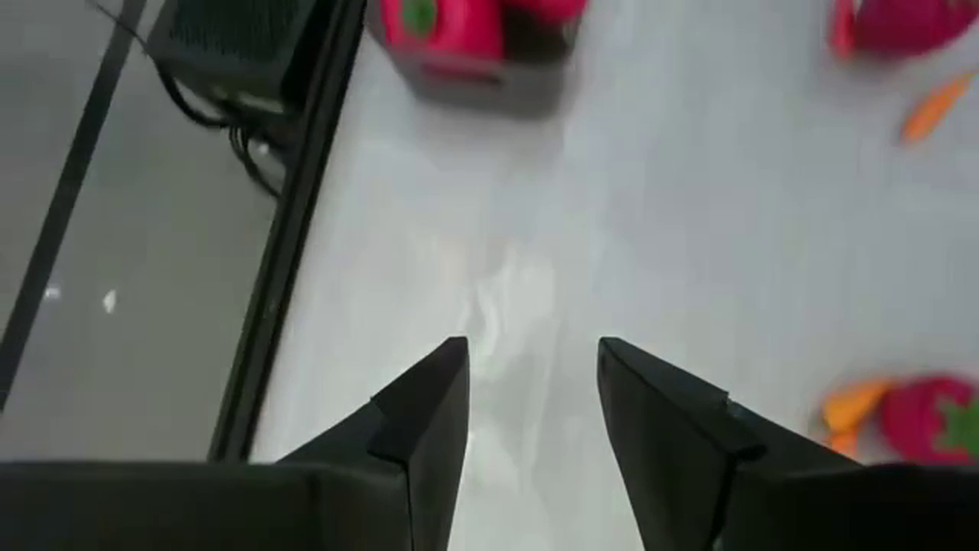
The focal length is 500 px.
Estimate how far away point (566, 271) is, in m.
0.352
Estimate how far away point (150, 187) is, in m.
1.343
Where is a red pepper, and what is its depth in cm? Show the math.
Pixel: (453, 28)
Opposite edges: (386, 29), (500, 29)
Size in the image = 500 - 386 = 114 px
True size ≈ 7.5 cm
Depth = focal length * true size / size in the image = 500 * 7.5 / 114 = 32.9 cm
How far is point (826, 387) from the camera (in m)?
0.323
